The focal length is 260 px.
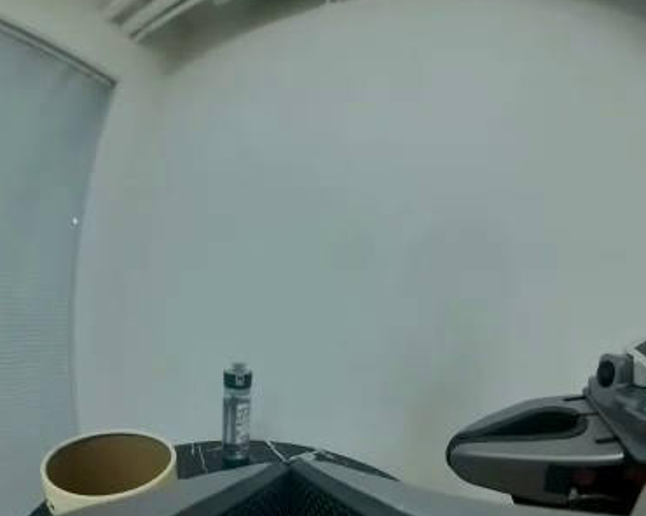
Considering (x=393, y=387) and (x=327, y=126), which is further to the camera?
(x=327, y=126)

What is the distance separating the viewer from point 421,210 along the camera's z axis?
810mm

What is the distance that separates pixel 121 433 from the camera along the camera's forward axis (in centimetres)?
27.8

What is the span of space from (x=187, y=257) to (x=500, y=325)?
1.14m

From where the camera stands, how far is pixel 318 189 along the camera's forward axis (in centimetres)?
92.8

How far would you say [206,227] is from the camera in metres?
1.04

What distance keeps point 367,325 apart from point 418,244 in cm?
28.2

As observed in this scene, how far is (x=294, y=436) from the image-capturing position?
28.86 inches

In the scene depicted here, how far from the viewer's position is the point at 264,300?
2.887 feet

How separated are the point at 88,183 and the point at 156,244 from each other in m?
0.49

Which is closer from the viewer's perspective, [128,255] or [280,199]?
[280,199]

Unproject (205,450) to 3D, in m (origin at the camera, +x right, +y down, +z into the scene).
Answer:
(-0.310, 0.499, 0.527)

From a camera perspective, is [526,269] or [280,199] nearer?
[526,269]

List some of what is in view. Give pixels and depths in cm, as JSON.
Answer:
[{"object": "container", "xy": [107, 469], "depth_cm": 23.7}]

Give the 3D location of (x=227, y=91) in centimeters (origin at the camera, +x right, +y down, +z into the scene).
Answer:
(-43.8, -84.6, 122.0)

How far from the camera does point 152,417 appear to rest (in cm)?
91.2

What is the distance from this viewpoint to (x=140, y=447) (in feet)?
0.90

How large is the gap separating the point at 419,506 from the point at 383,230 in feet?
2.65
